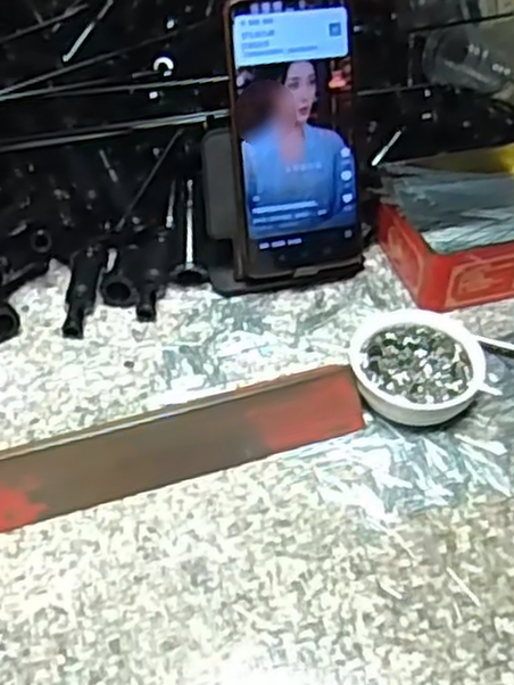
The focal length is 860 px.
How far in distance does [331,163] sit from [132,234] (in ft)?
0.460

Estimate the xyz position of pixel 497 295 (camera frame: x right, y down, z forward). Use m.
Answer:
(0.155, -0.031, 0.559)

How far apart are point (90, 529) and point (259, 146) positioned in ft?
0.795

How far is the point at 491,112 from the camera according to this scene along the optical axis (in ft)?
2.352

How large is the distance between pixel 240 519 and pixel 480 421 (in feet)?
0.487

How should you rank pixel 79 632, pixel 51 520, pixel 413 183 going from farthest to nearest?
pixel 413 183
pixel 51 520
pixel 79 632

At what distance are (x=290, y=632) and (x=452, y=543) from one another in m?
0.094

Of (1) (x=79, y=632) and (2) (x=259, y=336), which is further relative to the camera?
(2) (x=259, y=336)

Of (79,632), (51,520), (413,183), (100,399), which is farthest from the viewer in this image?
(413,183)

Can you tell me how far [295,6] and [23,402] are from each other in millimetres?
277

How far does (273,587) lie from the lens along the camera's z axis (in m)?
0.416

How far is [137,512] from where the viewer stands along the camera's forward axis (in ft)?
1.456

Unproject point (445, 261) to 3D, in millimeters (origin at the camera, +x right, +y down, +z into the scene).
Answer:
(115, -50, 525)

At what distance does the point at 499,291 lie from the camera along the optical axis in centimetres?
55.1

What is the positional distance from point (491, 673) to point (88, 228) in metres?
0.356

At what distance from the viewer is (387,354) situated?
0.503 meters

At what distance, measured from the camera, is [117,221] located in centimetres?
56.3

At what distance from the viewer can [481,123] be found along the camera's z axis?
0.702 meters

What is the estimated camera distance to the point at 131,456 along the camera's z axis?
1.476 feet

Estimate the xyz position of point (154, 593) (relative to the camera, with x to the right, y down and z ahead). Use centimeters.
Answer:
(-4.8, 11.7, 41.4)

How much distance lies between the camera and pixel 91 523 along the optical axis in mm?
438

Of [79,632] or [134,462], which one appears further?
[134,462]

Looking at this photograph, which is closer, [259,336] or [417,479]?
[417,479]
